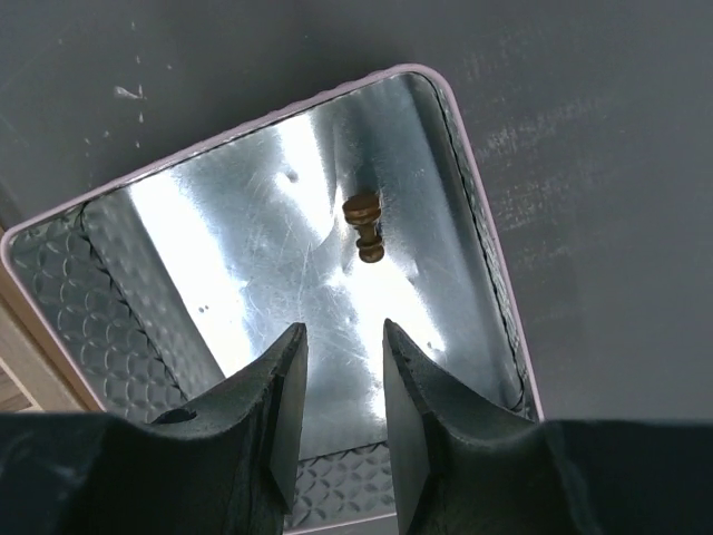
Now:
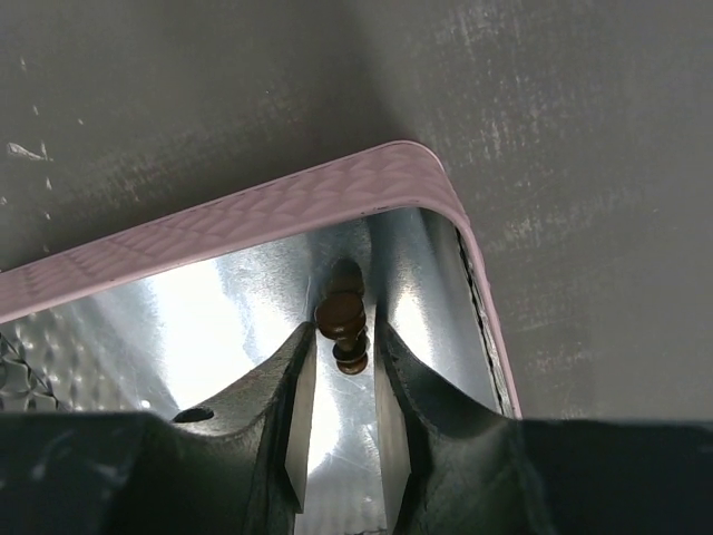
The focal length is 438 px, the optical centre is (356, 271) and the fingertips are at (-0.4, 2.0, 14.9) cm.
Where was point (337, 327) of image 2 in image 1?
[358, 211]
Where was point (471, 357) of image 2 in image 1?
[468, 249]
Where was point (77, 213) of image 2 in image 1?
[160, 140]
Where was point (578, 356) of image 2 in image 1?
[558, 251]
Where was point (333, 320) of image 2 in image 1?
[354, 207]
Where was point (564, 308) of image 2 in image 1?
[541, 206]
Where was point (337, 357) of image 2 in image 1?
[358, 246]
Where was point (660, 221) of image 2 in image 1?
[609, 126]
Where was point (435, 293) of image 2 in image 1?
[434, 188]
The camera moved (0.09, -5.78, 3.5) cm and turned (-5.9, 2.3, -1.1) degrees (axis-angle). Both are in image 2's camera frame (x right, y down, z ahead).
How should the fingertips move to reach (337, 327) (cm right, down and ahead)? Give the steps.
In image 1: (358, 211)
Lens distortion: small
With the camera's turn undone = (358, 211) rotated by (5.9, -2.3, 1.1) degrees = (342, 164)
Shift in y = 164 - 327 = -163 px
Pixels from centre = 164 - 271 = -107 px
Depth = (focal length * move down - pixels from centre * move ahead) / shift = (438 * (-5.78) - (-107) * 3.5) / (-163) = (-2531.64 - (-374.5)) / (-163) = -2157.14 / (-163) = 13.2 cm
Right of the camera = (x - centre x) * depth / focal length = (337 - 356) * 13.2 / 438 = -0.6 cm
Down from the camera = (y - centre y) * depth / focal length = (327 - 271) * 13.2 / 438 = 1.7 cm
Offset = (right, down, depth) - fingertips = (-0.6, 1.7, 13.2) - (-0.4, 2.0, 14.9) = (-0.2, -0.3, -1.7) cm
If I closed now, would that point be between the fingertips? maybe
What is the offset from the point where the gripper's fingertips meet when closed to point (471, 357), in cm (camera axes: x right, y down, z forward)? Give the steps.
In image 1: (468, 249)
Lens distortion: small
With the camera's turn undone = (468, 249) rotated by (5.9, -2.3, 1.1) degrees = (451, 206)
Shift in y = 206 - 357 = -151 px
Pixels from centre = 206 - 271 = -65 px
Depth = (focal length * move down - pixels from centre * move ahead) / shift = (438 * (-5.78) - (-65) * 3.5) / (-151) = (-2531.64 - (-227.5)) / (-151) = -2304.14 / (-151) = 15.3 cm
Right of the camera = (x - centre x) * depth / focal length = (471 - 356) * 15.3 / 438 = 4.0 cm
Down from the camera = (y - centre y) * depth / focal length = (357 - 271) * 15.3 / 438 = 3.0 cm
Offset = (right, down, depth) - fingertips = (4.0, 3.0, 15.3) - (-0.4, 2.0, 14.9) = (4.4, 1.0, 0.4) cm
If I closed now, would that point be between the fingertips? maybe
